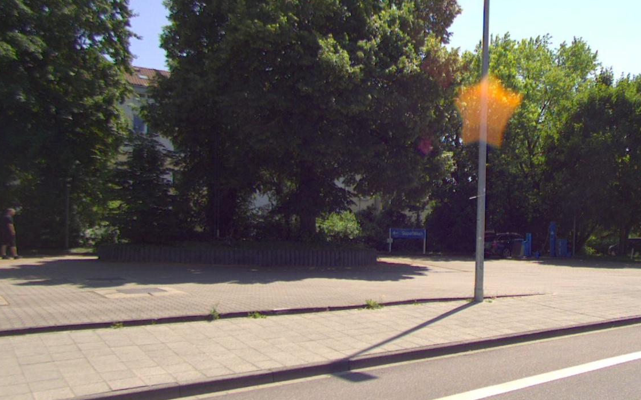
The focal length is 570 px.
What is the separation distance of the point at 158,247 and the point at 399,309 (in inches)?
573

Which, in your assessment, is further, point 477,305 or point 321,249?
point 321,249

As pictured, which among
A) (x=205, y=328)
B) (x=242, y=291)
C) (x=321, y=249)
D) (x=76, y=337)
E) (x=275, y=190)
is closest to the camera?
(x=76, y=337)

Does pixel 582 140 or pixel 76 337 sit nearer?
pixel 76 337

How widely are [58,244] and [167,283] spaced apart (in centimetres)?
1706

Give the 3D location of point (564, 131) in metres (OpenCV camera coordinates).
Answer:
(13.70, -3.78, 30.72)

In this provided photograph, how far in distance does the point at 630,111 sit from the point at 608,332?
81.4ft

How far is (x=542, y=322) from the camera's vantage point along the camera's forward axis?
9.31 metres

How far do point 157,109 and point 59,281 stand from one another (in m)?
12.3

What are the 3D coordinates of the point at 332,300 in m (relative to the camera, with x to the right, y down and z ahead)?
(0.26, 1.96, 11.52)

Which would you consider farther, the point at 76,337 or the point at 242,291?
the point at 242,291

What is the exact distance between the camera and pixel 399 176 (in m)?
22.3

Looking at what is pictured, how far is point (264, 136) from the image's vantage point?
65.5ft

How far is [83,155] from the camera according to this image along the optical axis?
28114 millimetres

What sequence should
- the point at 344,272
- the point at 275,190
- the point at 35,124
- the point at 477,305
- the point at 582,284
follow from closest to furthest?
the point at 477,305, the point at 582,284, the point at 344,272, the point at 35,124, the point at 275,190

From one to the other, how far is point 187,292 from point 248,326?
458 centimetres

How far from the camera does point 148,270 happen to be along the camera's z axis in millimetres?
18748

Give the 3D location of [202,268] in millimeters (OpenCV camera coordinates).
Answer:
(-4004, 2309, 20234)

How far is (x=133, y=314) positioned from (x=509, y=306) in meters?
6.83

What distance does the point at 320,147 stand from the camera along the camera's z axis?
788 inches

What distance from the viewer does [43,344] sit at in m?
6.94

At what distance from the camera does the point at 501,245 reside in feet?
103

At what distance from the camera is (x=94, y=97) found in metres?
28.0
